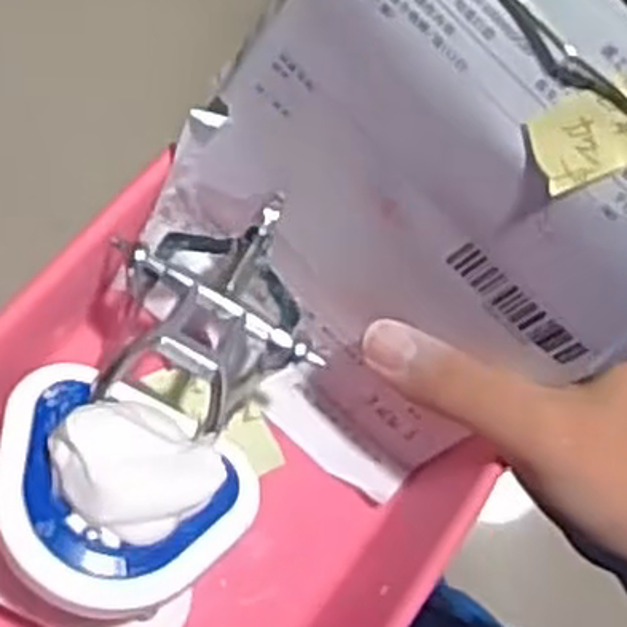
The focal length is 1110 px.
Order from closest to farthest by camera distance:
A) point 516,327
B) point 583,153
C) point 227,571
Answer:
point 583,153 → point 516,327 → point 227,571

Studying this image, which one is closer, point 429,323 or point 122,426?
point 122,426

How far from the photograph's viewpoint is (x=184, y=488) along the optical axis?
31.7cm

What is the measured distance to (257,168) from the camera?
14.27 inches

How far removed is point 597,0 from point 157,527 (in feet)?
0.606

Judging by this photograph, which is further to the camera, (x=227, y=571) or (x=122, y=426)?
(x=227, y=571)

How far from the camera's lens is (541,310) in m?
0.339

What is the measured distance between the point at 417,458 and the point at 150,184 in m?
0.143

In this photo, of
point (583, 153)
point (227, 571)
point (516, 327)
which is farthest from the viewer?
point (227, 571)

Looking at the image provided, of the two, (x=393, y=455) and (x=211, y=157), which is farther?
(x=393, y=455)

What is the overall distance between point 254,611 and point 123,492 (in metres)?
0.097

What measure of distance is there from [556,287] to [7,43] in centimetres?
155.2

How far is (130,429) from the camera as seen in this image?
1.042ft

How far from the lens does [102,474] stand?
307mm

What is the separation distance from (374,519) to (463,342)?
0.085m

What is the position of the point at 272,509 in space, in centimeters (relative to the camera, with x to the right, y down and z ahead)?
(-1.5, 7.1, 39.8)

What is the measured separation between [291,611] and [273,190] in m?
0.147

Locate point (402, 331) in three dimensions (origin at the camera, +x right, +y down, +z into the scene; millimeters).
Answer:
(29, 6, 367)

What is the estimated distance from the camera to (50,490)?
315 mm

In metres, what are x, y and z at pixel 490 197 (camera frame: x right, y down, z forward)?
(0.050, -0.033, 0.318)

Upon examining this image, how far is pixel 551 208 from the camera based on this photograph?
1.019ft

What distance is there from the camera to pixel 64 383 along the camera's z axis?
33.2cm

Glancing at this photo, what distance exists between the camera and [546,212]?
0.313 m
